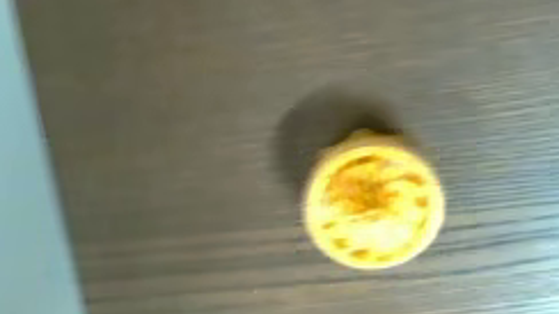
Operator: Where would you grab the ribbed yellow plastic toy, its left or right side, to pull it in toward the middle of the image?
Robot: left
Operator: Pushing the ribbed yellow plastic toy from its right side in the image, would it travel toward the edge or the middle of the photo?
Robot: the middle
